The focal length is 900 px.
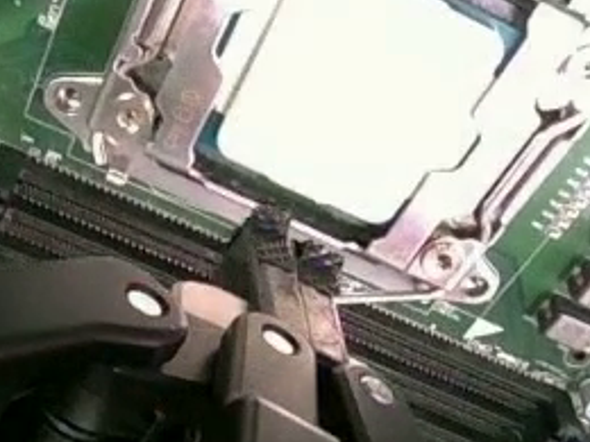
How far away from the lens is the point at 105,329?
101mm

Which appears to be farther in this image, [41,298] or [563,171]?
[563,171]

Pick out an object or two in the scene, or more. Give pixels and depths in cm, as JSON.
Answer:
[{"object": "cpu cover", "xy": [171, 5], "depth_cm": 16.2}]

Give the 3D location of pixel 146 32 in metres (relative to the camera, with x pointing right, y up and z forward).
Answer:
(-0.027, 0.033, 0.165)

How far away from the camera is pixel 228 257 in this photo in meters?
0.153

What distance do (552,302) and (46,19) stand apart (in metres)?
0.120

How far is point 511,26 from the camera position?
0.542ft

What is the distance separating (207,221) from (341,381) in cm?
7.5

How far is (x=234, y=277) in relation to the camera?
14.6cm

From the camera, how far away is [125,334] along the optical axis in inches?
4.06

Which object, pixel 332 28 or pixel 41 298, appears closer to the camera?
pixel 41 298

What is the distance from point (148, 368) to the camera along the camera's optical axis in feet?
0.358

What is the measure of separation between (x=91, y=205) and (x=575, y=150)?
0.096 metres

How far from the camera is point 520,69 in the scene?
167mm

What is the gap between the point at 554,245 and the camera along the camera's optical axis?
195 mm

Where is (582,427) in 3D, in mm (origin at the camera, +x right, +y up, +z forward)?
(65, -47, 207)

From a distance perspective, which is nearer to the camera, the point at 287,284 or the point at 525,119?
the point at 287,284

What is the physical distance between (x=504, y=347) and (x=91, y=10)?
0.381 feet
